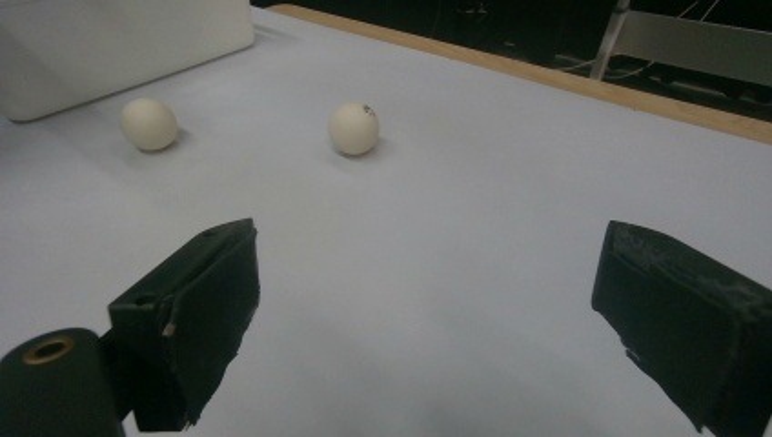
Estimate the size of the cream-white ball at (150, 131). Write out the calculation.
True span ≈ 3.9 cm
Edge pixels: (150, 99), (150, 150)
Apparent span = 150 − 99 = 51 px
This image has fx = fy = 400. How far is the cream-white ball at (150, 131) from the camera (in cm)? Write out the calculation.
Depth = focal length × true span / apparent span = 400 × 3.9 / 51 = 30.6 cm
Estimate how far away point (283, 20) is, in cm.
56.5
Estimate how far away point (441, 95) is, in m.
0.392
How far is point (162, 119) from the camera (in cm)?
30.3
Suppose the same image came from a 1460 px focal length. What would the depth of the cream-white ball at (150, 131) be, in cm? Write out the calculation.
Depth = focal length × true span / apparent span = 1460 × 3.9 / 51 = 111.6 cm
